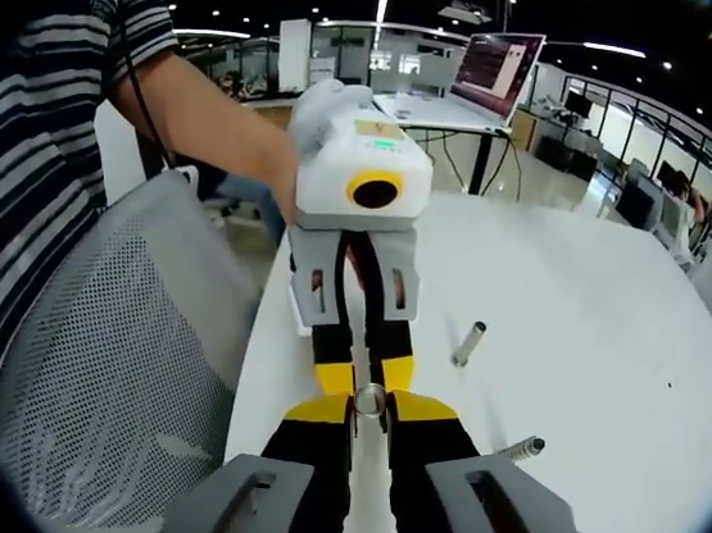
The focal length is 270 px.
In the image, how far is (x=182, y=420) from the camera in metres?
0.165

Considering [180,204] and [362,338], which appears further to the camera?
[362,338]

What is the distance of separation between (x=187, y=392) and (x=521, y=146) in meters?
5.263

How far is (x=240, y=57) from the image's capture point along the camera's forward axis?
3.626m

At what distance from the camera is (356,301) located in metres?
0.297

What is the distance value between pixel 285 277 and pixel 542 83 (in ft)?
19.784

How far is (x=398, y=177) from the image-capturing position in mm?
126

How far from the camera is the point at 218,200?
125.8 centimetres

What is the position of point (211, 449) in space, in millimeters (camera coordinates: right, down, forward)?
(-133, 164, 178)

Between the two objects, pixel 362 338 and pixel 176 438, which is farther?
pixel 362 338

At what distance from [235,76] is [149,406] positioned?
5.718 meters

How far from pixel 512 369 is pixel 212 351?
0.296 m

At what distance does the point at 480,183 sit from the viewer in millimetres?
732

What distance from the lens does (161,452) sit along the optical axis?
133 mm

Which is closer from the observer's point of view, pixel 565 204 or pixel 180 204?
pixel 180 204

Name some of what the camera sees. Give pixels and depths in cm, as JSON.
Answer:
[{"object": "spring", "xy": [371, 401], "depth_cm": 11.4}]

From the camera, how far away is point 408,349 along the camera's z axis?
0.155 metres

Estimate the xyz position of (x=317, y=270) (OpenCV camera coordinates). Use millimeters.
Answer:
(-23, 3, 161)
